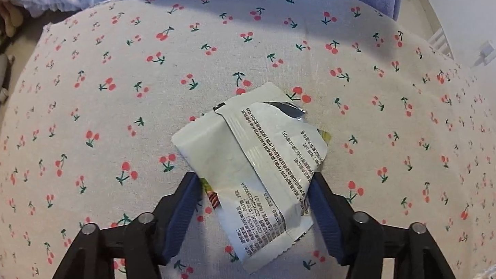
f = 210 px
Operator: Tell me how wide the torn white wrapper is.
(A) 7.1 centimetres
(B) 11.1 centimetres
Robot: A
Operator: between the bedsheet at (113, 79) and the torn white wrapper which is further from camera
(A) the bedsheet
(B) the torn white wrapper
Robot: A
